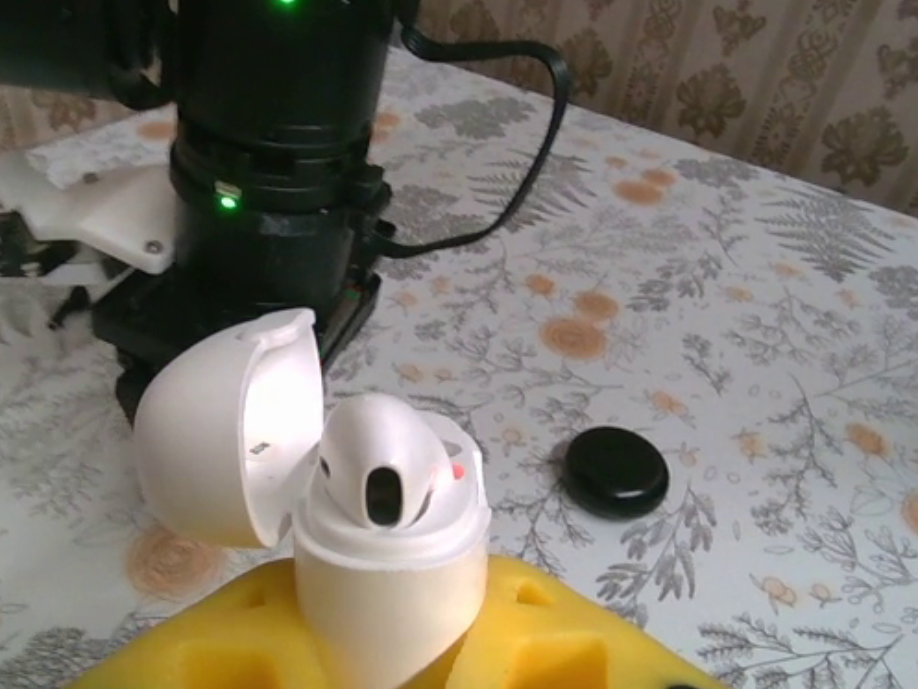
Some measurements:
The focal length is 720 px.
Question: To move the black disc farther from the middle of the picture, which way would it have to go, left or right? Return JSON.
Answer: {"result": "right"}

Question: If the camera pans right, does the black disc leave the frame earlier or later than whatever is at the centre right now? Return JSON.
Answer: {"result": "later"}

